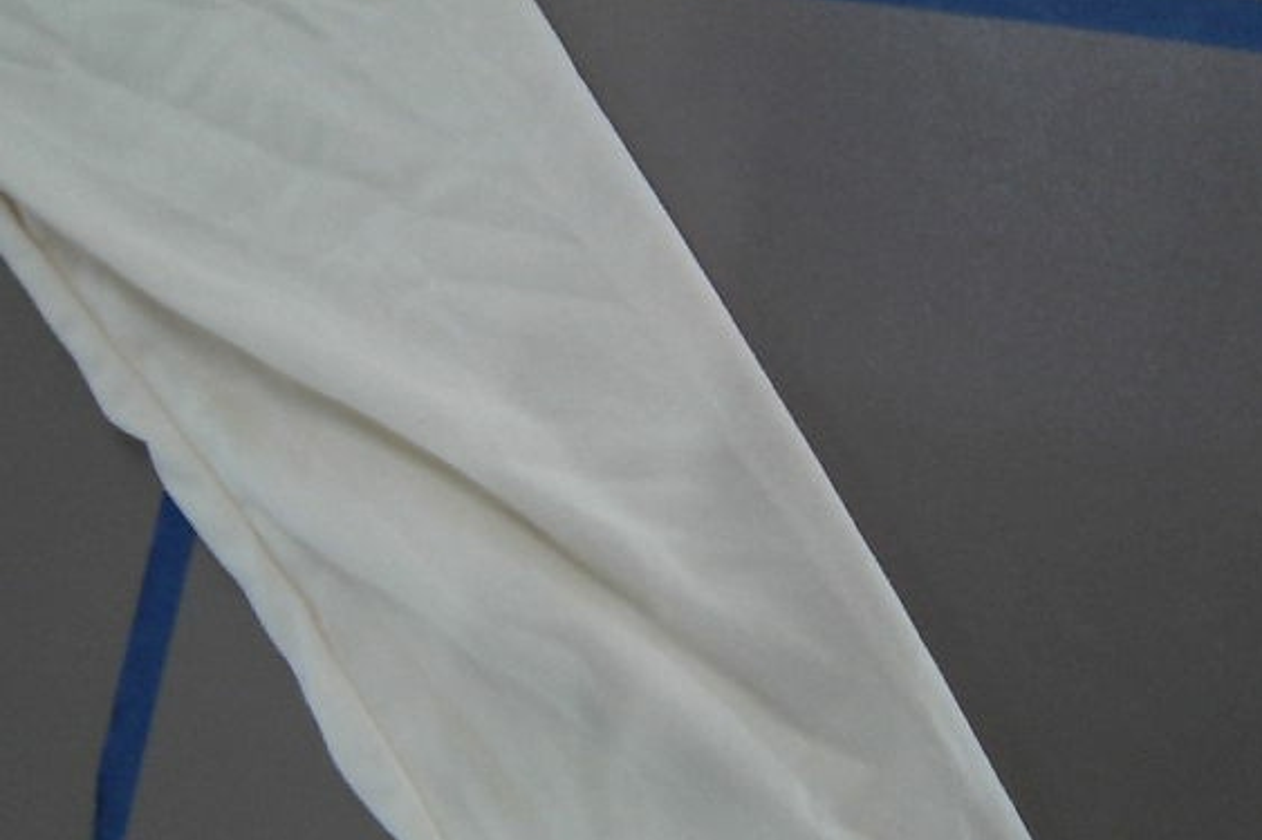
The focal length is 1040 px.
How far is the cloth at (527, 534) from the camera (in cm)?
20.2
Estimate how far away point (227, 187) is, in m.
0.207
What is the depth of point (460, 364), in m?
0.197
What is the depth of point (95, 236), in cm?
20.7
